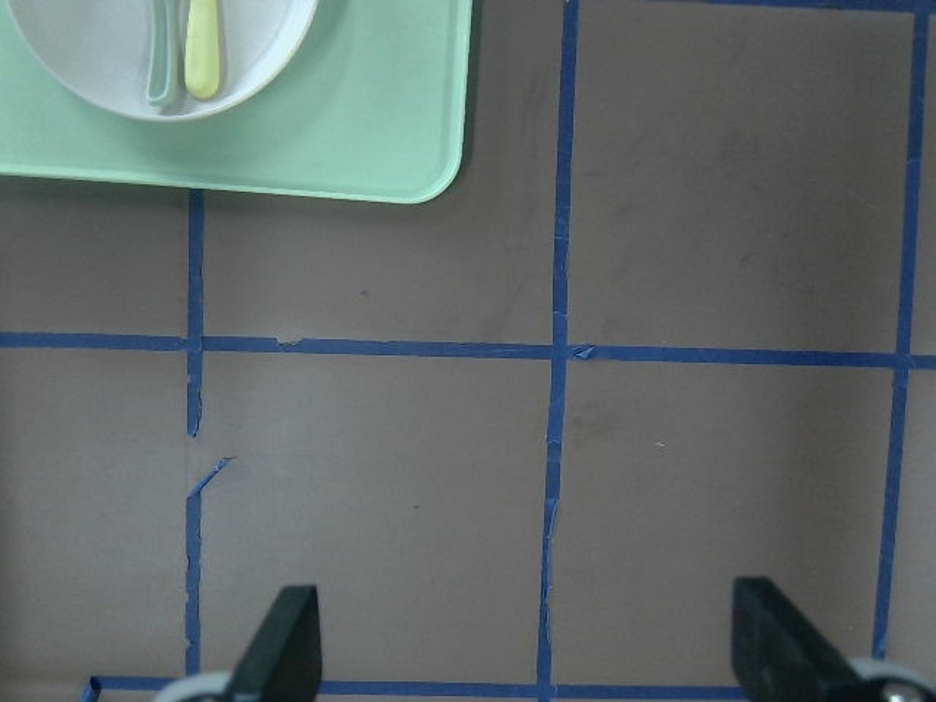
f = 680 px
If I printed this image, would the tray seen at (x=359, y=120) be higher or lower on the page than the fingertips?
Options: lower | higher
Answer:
higher
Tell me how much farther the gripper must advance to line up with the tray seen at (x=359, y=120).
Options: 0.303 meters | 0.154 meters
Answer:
0.303 meters
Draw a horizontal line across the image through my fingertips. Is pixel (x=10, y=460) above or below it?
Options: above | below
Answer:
above
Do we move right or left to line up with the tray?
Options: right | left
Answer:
left
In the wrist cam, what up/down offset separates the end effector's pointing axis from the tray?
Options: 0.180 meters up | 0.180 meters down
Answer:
0.180 meters up
